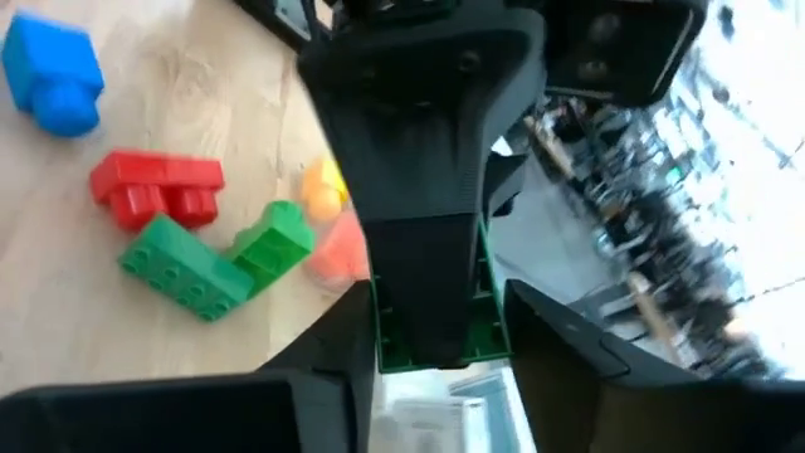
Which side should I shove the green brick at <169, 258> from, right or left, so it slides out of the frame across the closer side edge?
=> right
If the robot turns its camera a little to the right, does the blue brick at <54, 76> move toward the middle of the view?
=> no
